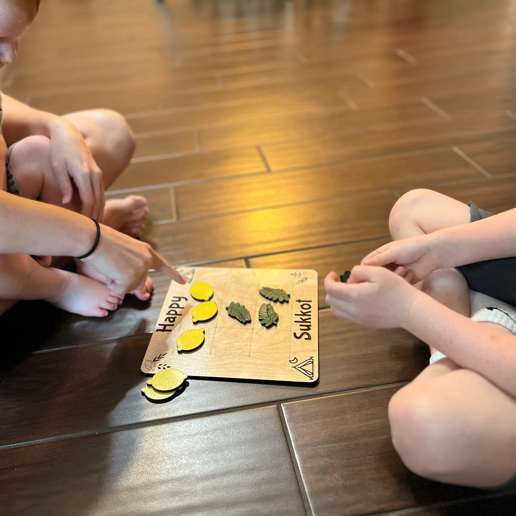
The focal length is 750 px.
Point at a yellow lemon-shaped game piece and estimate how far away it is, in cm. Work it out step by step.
Pixel: (166, 380)
Endpoints: (147, 384), (186, 376)
Size in pixels = √((186 − 147)² + (384 − 376)²) = 40 px
True size ≈ 5.4 cm
Distance = focal length × true size ÷ size in pixels = 750 × 5.4 ÷ 40 = 101.3 cm
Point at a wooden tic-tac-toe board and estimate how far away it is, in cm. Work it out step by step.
Pixel: (236, 337)
Endpoints: (153, 334), (318, 323)
Size in pixels = √((318 − 153)² + (334 − 323)²) = 165 px
True size ≈ 23.9 cm
Distance = focal length × true size ÷ size in pixels = 750 × 23.9 ÷ 165 = 108.6 cm
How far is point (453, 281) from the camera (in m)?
0.99
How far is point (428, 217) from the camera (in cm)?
106.5
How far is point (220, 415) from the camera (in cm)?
98.2
